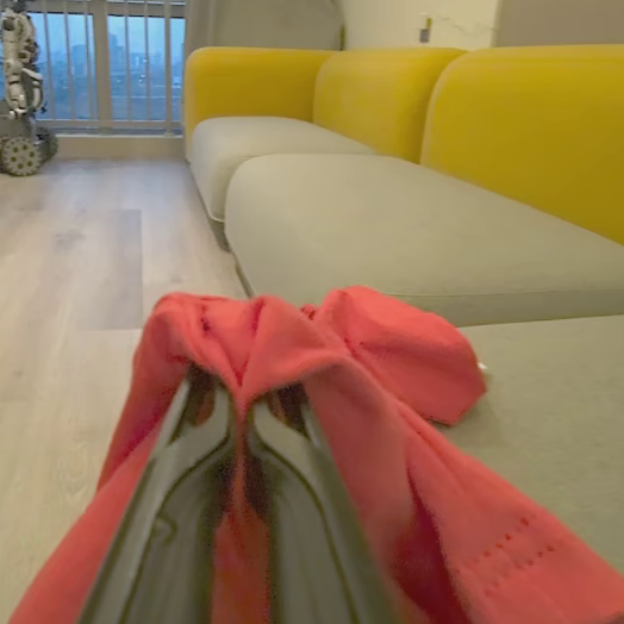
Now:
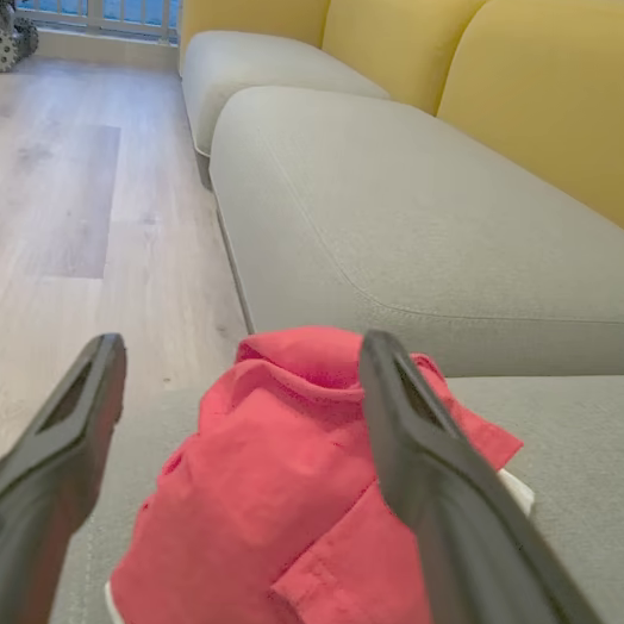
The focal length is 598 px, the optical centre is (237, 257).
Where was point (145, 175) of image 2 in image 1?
[169, 246]
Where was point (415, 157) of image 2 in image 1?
[400, 192]
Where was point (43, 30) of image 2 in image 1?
[61, 136]
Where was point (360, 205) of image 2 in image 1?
[356, 227]
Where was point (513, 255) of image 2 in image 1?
[484, 248]
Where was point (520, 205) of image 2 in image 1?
[490, 216]
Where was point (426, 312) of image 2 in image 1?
[415, 291]
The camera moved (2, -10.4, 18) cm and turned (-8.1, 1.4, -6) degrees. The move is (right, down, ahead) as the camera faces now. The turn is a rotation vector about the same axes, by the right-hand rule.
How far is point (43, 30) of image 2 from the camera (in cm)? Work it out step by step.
Match in image 1: (61, 136)
Lens distortion: small
Without the rotation = (61, 136) rotated by (8.1, -1.4, 6) degrees = (56, 24)
Disparity in x = 56 - 43 = 13 px
Pixels from centre = 56 - 237 = -181 px
Depth = (focal length * move right - pixels from centre * move ahead) / disparity = (598 * 2 - (-181) * 18) / 13 = (1196 - (-3258)) / 13 = 4454 / 13 = 342.6 cm
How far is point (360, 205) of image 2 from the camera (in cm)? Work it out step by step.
Match in image 1: (356, 227)
Lens distortion: small
Without the rotation = (356, 227) rotated by (8.1, -1.4, 6) degrees = (350, 154)
Disparity in y = 154 - 205 = -51 px
Pixels from centre = 154 - 257 = -103 px
Depth = (focal length * move down - pixels from centre * move ahead) / disparity = (598 * (-10.4) - (-103) * 18) / (-51) = (-6219.2 - (-1854)) / (-51) = -4365.2 / (-51) = 85.6 cm
